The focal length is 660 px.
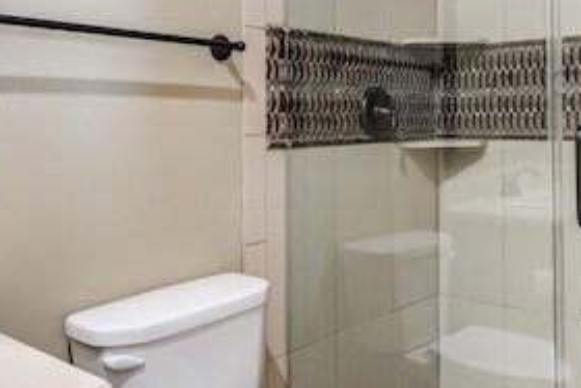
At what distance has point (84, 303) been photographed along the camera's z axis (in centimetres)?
155

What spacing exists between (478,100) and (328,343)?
0.88 m

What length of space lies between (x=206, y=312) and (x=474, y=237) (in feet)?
3.13

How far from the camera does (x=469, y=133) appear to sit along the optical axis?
6.76ft

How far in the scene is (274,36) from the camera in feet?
6.16

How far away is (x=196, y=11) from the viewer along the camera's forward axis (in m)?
1.69

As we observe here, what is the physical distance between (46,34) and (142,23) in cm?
23

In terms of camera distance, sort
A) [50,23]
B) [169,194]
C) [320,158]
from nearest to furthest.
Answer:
[50,23]
[169,194]
[320,158]

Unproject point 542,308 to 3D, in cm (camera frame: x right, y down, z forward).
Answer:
(73, 33, 188)

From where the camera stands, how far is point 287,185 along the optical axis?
196 cm

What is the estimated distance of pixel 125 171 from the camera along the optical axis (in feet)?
5.22

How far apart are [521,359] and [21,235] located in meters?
1.40

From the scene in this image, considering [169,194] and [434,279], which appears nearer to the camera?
[169,194]

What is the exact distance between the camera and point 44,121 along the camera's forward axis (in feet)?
4.77

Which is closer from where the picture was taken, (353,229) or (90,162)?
(90,162)

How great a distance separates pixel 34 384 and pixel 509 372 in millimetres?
1458

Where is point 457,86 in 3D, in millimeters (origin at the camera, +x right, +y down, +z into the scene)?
(538, -346, 2048)

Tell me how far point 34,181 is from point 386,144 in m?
1.03

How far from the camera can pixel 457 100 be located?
2.05 m

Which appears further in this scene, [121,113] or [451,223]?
[451,223]

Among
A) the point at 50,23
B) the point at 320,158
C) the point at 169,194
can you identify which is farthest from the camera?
the point at 320,158

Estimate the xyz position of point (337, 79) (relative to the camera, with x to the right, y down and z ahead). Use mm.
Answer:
(145, -346, 1970)

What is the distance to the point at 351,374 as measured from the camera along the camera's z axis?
6.87ft
